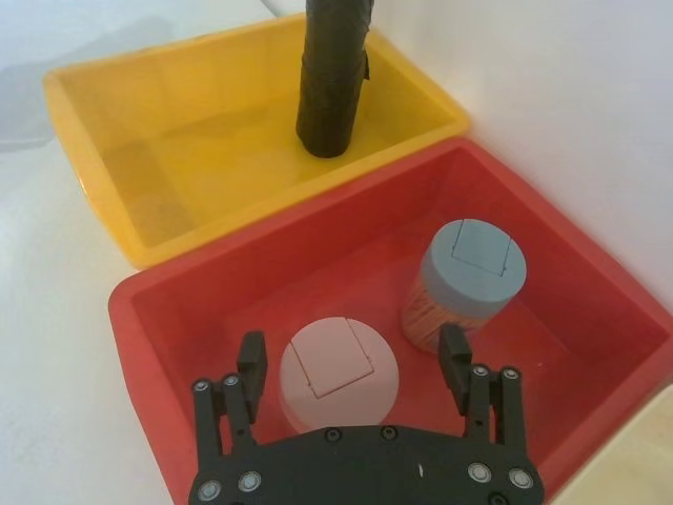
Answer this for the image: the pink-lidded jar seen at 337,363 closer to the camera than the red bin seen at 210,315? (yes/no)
Yes.
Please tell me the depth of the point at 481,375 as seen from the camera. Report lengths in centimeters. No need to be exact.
The point at 481,375 sits about 15 cm away.
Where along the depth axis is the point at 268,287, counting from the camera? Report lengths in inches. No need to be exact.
10 in or so.
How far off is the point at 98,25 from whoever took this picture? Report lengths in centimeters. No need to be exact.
Around 41 cm.
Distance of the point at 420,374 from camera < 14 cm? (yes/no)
No.
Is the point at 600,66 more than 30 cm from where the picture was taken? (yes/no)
No.
